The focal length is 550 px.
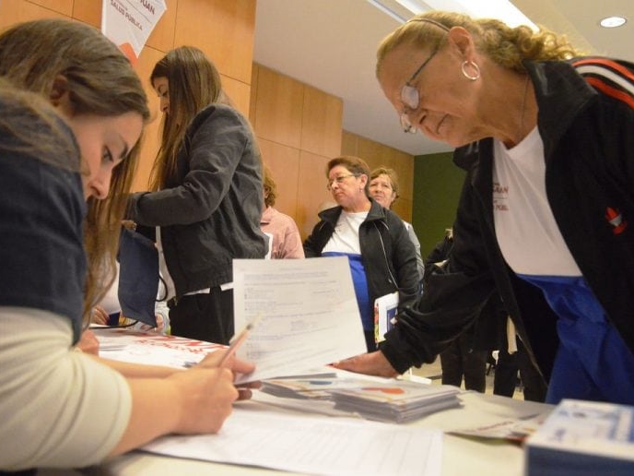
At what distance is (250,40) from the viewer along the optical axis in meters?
3.74

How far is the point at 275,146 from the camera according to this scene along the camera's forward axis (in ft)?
18.2

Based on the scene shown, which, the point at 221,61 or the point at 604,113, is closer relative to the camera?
the point at 604,113

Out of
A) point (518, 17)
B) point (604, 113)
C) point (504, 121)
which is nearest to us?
point (604, 113)

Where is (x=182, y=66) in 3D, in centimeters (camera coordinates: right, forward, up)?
(-37, 153, 47)

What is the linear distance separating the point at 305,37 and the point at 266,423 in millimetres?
4508

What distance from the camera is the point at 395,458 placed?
582 millimetres

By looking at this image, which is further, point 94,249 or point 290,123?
point 290,123

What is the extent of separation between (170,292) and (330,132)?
485 cm

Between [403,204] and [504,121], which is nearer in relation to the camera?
[504,121]

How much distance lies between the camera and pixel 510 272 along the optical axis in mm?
1082

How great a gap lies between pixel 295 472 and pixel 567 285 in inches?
24.8

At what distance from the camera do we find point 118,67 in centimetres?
68

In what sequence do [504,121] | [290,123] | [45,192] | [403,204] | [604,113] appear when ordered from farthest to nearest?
[403,204], [290,123], [504,121], [604,113], [45,192]

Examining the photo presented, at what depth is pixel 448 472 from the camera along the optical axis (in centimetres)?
56

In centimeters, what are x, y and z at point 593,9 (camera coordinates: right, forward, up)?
(202, 403, 166)

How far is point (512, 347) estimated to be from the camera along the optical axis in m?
2.91

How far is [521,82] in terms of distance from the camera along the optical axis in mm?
1045

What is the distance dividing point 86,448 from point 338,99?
5998mm

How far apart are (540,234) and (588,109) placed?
0.24m

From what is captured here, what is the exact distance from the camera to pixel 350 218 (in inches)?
128

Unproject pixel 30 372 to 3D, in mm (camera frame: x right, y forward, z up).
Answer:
(-237, 459, -111)

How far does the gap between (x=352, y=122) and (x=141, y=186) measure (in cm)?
451
